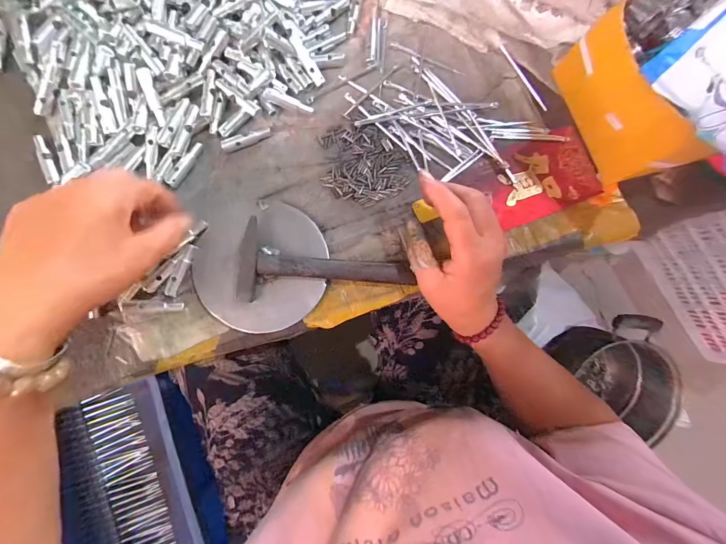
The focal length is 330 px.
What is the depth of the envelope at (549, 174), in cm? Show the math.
Edges: (458, 181), (577, 133)
Real span ≈ 14.4 cm
Apparent span = sqrt((577 - 458)^2 + (181 - 133)^2) = 128 px
Depth = focal length * real span / apparent span = 330 * 14.4 / 128 = 37.1 cm
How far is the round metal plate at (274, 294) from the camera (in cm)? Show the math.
Edges: (193, 258), (328, 258)
Real span ≈ 13.3 cm
Apparent span = 328 - 193 = 135 px
Depth = focal length * real span / apparent span = 330 * 13.3 / 135 = 32.5 cm
